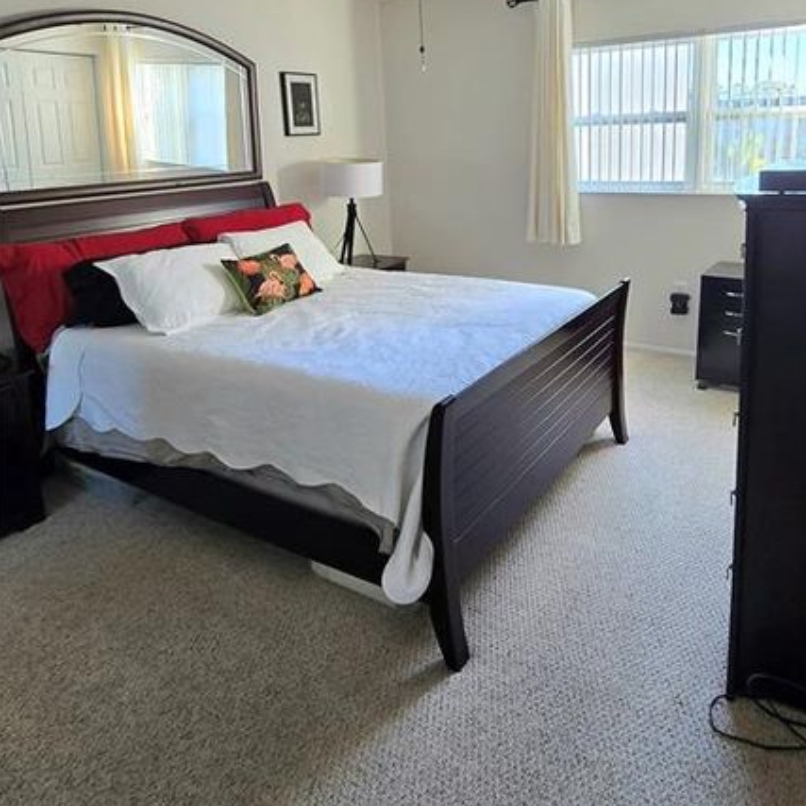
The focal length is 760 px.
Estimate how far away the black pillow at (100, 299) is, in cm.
322.3
